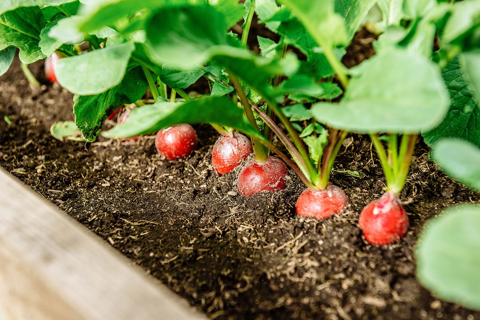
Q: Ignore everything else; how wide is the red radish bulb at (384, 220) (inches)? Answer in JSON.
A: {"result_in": 1.0}
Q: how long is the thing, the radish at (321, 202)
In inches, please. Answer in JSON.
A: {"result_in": 1.2}
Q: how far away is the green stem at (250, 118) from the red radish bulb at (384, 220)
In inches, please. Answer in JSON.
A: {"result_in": 3.9}
